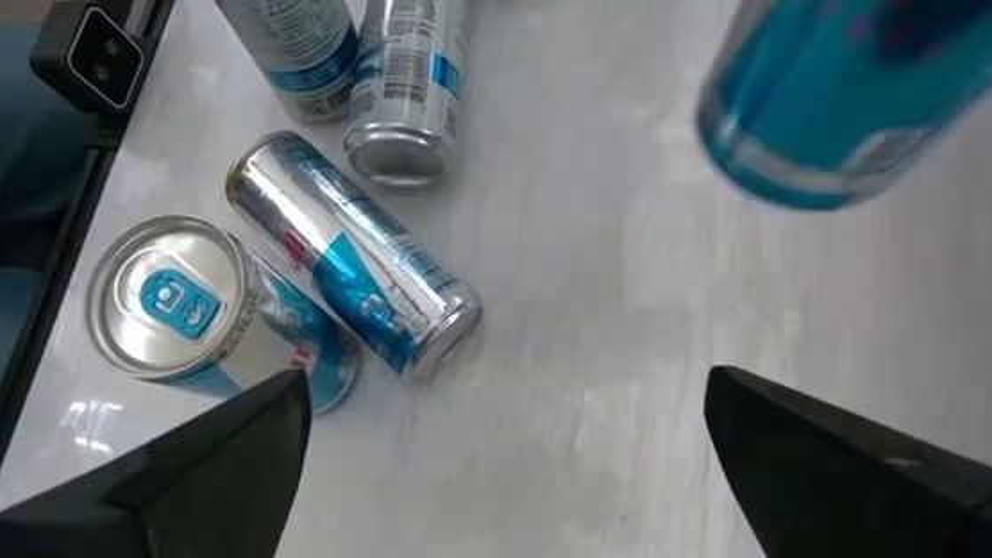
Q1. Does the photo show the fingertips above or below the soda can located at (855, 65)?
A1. Below

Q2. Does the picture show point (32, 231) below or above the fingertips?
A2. Above

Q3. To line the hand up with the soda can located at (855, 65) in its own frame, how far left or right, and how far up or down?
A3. Right: 7.0cm; up: 6.0cm

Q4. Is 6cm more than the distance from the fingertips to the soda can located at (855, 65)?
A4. No

